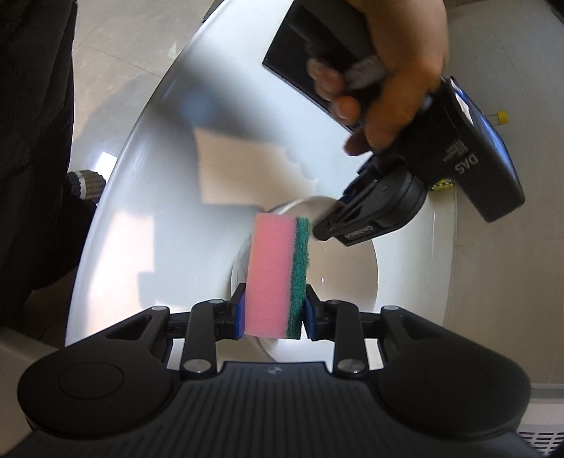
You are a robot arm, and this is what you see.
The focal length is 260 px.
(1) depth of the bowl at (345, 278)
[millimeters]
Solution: Its depth is about 278 millimeters.
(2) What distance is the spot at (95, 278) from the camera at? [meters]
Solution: It's roughly 0.183 meters from the lens.
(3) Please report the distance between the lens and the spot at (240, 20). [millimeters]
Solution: It's roughly 275 millimeters from the lens.
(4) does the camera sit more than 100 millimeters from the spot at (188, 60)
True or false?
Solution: True.
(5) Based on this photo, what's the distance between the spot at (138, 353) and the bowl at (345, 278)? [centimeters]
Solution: Around 25.0 centimeters.
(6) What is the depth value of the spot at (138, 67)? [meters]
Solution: The spot at (138, 67) sits about 0.885 meters away.
